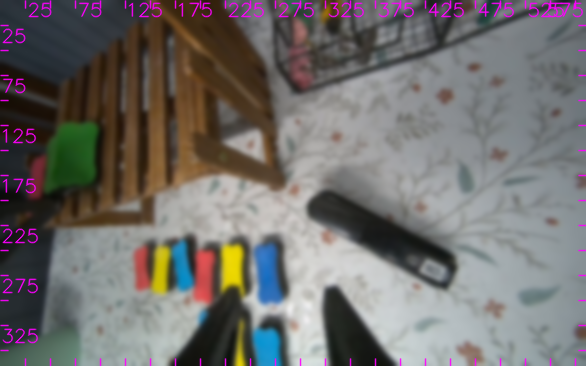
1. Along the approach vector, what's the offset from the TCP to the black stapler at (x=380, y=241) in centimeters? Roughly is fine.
9cm
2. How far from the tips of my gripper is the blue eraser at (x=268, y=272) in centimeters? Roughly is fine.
19cm
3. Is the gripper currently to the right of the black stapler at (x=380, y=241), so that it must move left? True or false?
false
